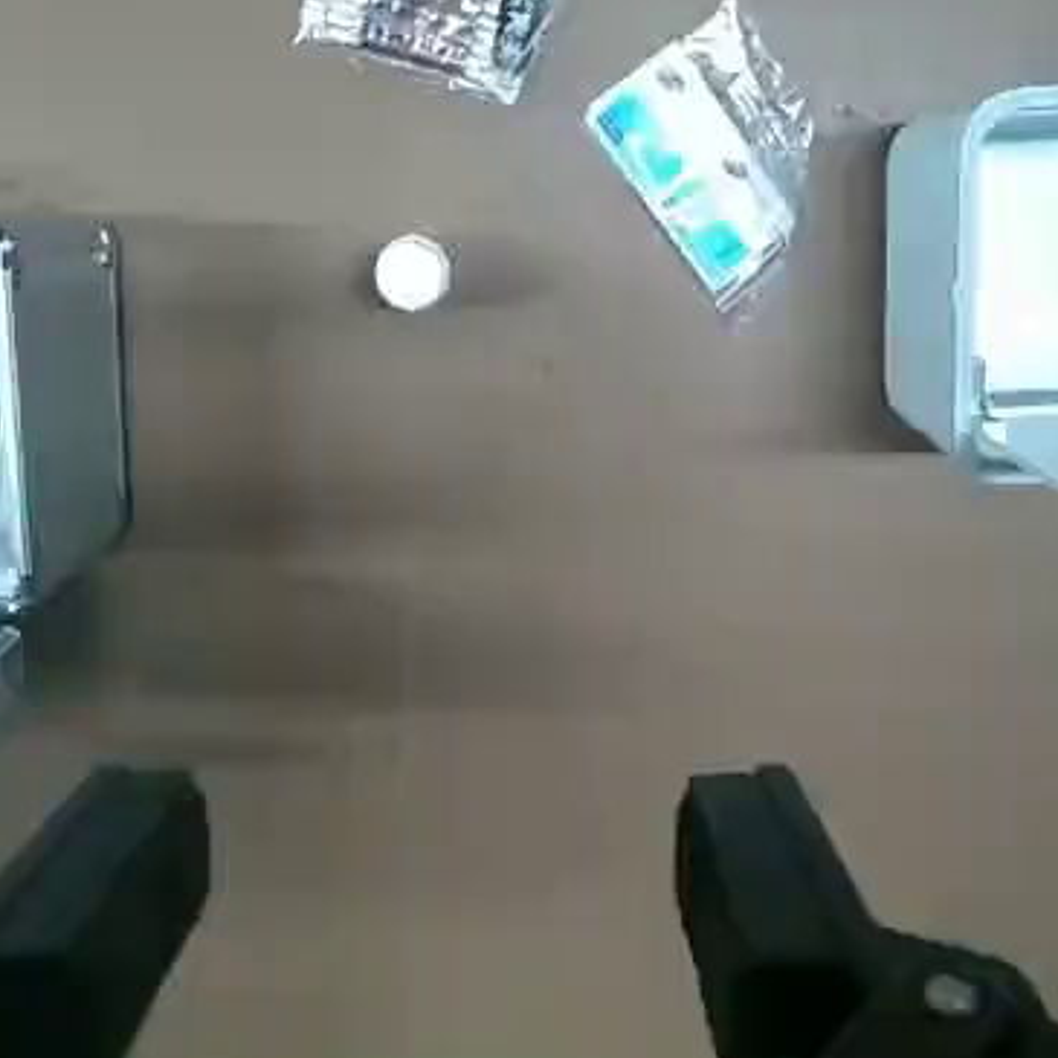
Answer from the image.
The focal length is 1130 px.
Input: how wide is the medicine bottle, more than 0.07 meters? Write 1 for yes and 0 for no.
Output: 0
Input: Quick one: depth of the waste bin (m)? Number only.
Output: 0.444
Input: How broad is the glove packet (m)? Number only.
Output: 0.088
Input: Which one's further back, the table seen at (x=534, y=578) or the medical kit?
Output: table
